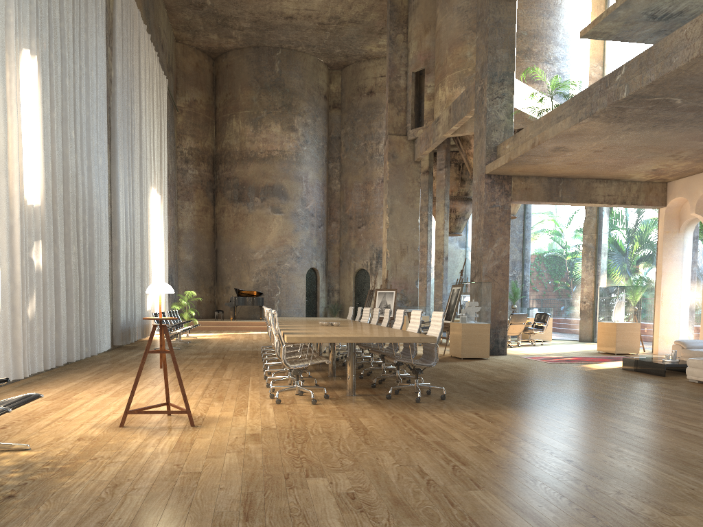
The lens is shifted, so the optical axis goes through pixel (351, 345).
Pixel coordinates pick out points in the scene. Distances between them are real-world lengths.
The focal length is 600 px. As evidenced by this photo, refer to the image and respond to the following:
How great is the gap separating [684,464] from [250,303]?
68.5 ft

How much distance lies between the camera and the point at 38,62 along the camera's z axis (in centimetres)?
847

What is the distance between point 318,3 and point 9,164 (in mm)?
16971

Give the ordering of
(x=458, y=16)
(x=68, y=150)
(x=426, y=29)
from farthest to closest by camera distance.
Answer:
(x=426, y=29), (x=458, y=16), (x=68, y=150)

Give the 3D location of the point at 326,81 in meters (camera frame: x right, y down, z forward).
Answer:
(-1.11, -11.66, 26.67)

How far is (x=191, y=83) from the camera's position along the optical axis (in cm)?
2498

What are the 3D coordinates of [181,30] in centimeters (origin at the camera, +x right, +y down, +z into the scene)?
(-659, -1220, 2339)

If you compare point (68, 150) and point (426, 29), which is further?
point (426, 29)

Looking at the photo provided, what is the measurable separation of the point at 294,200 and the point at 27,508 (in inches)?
921

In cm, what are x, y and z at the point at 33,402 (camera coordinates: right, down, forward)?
(-344, 62, 653)

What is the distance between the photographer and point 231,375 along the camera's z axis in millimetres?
9137

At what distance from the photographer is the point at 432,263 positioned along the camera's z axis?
27.0 meters

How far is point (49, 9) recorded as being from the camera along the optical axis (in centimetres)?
894

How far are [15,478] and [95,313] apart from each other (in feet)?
27.6

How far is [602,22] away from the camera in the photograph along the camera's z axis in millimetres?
10804

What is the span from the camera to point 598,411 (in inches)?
250

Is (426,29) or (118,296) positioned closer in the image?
(118,296)

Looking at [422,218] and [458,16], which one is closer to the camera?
[458,16]

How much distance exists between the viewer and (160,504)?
3.32 m

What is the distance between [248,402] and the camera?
21.9 feet

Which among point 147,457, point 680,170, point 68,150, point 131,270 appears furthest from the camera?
point 131,270

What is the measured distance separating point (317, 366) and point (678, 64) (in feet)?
21.8

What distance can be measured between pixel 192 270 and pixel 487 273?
15907mm
